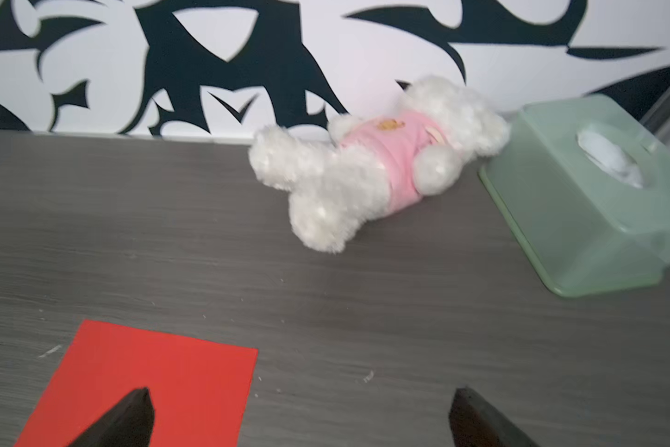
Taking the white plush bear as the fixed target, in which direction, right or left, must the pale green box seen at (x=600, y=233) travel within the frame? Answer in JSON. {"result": "left"}
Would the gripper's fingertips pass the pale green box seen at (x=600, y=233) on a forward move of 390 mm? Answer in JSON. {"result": true}
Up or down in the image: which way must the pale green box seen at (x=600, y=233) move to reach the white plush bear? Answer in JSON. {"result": "up"}
